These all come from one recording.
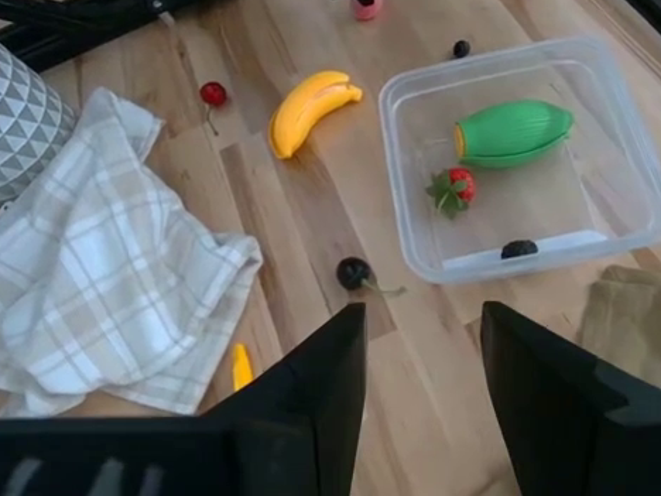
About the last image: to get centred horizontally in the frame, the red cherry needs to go right.
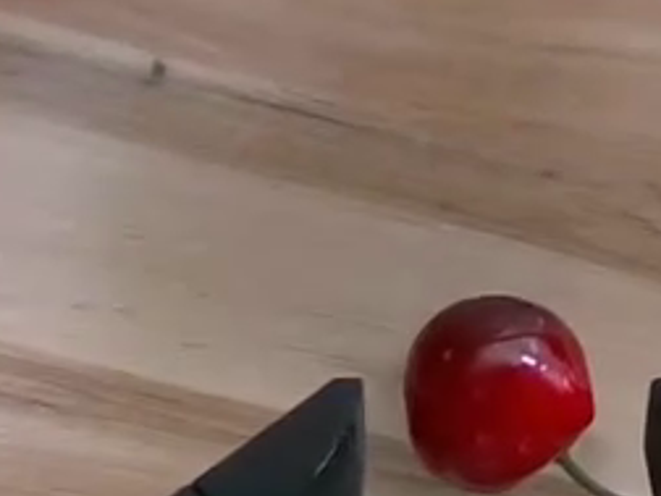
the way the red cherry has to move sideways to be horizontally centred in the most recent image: left.
